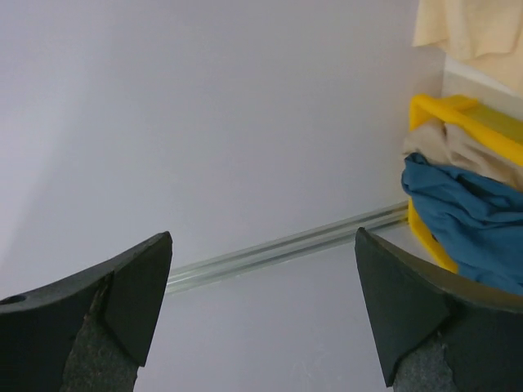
Q1. how far ahead of the gripper tips is the yellow crate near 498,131 along its axis
A1. around 6.9 in

Q2. How far apart sideways are the gripper tips and the yellow crate, and in what direction?
A2. right by 9.4 in

Q3. How far ahead of the fingertips is the cloth near 471,211, measured along the gripper's pointing direction?
A3. around 4.6 in

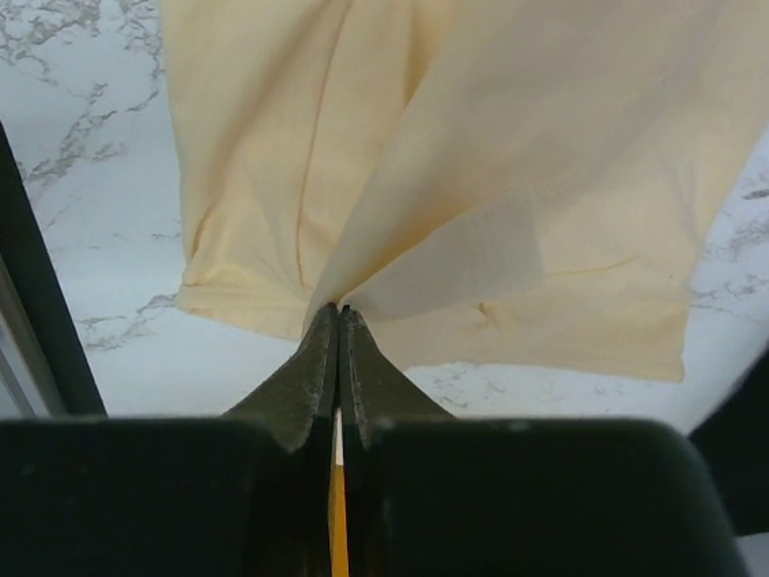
Q4. how far ahead of the gripper tips is the beige cloth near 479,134 along its axis
A4. around 3.5 in

Q5. How far apart sideways are the gripper tips and the beige cloth, and in what direction?
A5. right by 2.2 in

